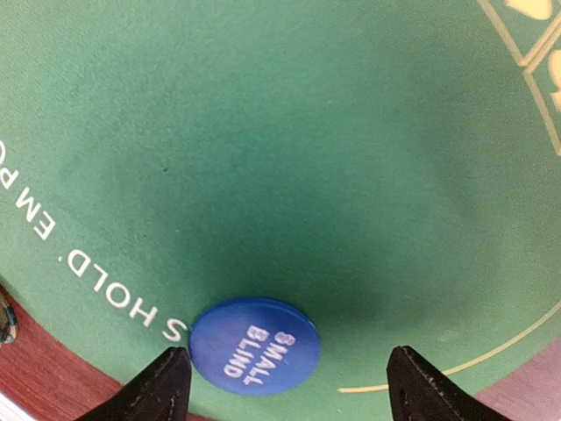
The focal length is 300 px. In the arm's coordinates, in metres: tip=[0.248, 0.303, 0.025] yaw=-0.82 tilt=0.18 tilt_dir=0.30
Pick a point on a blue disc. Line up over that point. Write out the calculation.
Blue disc: at (254, 346)
Where the gripper would land: (287, 353)
Offset right in the picture ≈ -0.013 m
Offset up in the picture ≈ 0.004 m
Picture right, in the arm's axes = (cos(yaw), sin(yaw)) = (cos(-0.82), sin(-0.82)) = (0.682, -0.731)
Picture up, in the arm's axes = (-sin(yaw), cos(yaw)) = (0.731, 0.682)
Move = offset right × picture right + offset up × picture up = -0.013 × (0.682, -0.731) + 0.004 × (0.731, 0.682) = (-0.006, 0.012) m
Goal = tip + move = (0.248, 0.303) + (-0.006, 0.012) = (0.242, 0.315) m
Distance to move = √((-0.006)² + 0.012²) = 0.013 m
Lined up already (within 0.02 m)? 0.013 < 0.02, so yes
